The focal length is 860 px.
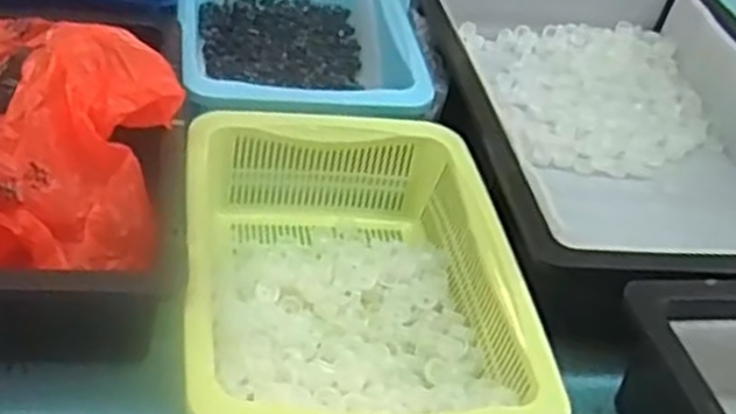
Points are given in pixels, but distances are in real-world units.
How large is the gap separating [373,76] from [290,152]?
0.200 metres

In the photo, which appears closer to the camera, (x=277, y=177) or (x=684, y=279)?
(x=684, y=279)

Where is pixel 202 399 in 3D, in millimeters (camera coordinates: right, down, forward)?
(-87, 101, 450)

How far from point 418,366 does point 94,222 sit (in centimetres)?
22.2

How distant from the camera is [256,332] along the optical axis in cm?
54.8

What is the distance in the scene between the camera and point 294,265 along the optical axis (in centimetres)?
60.2

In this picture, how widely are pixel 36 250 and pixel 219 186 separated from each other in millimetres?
161

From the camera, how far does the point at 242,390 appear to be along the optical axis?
506mm

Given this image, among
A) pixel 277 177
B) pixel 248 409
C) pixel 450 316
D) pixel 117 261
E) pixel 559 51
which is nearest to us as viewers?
pixel 248 409

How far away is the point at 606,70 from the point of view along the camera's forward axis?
0.918 metres

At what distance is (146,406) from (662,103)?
1.980 ft

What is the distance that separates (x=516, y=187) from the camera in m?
0.615

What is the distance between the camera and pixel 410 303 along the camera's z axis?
60.2cm

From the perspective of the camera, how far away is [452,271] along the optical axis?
0.626 meters

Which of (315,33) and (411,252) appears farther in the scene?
(315,33)

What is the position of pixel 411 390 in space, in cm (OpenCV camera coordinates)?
(2.5, 10.9, 53.2)

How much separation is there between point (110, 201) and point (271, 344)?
13.6 centimetres

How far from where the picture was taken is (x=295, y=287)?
58.8cm

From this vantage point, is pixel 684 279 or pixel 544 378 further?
pixel 684 279

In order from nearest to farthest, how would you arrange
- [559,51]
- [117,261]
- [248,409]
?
1. [248,409]
2. [117,261]
3. [559,51]

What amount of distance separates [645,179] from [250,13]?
0.405 metres

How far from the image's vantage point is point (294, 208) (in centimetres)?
68.5

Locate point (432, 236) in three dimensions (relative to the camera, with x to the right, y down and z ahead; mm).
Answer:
(48, 22, 678)
